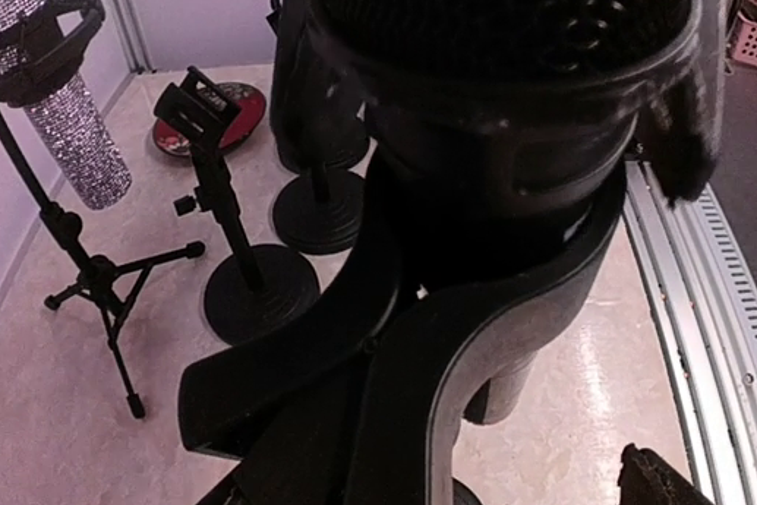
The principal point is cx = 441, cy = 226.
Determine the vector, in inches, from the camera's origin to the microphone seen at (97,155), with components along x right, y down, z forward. -7.9, -1.6, 9.9
